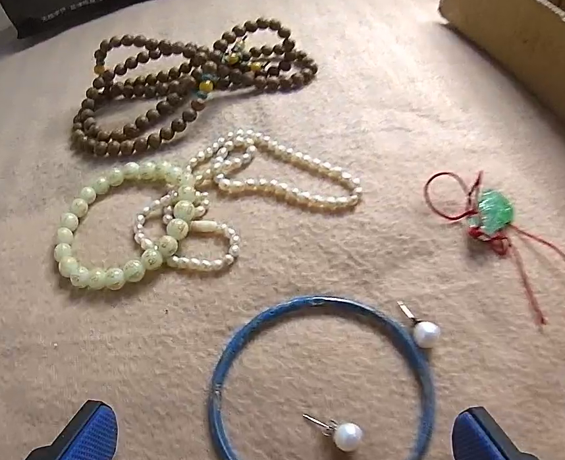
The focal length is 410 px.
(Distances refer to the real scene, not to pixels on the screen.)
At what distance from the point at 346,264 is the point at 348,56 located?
0.136 metres

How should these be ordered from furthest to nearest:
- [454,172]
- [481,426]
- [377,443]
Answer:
[454,172], [377,443], [481,426]

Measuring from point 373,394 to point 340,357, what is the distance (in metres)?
0.016

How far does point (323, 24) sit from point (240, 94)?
3.65 inches

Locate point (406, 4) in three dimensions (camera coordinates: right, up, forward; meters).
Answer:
(0.093, 0.176, 0.269)

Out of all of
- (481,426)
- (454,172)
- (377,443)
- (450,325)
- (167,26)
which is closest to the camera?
(481,426)

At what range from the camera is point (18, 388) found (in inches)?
4.50

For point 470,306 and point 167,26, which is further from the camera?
point 167,26

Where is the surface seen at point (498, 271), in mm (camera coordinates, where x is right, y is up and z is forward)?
(84, -14, 142)

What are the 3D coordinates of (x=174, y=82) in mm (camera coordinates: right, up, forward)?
(-54, 77, 194)

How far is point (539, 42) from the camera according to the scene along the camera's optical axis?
17.8cm

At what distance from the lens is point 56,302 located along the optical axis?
13.3 centimetres

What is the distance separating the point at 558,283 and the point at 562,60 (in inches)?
4.95

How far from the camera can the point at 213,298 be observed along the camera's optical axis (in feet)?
0.444

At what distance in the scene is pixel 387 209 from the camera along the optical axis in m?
0.156

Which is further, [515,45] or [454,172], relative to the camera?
[515,45]

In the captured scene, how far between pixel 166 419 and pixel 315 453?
0.155 feet

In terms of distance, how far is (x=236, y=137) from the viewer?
0.575 ft

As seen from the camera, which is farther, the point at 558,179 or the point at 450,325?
the point at 558,179

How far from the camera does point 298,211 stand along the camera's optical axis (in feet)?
0.507

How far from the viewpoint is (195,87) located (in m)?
0.196

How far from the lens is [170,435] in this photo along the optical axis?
0.109 metres

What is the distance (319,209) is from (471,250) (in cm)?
6.2
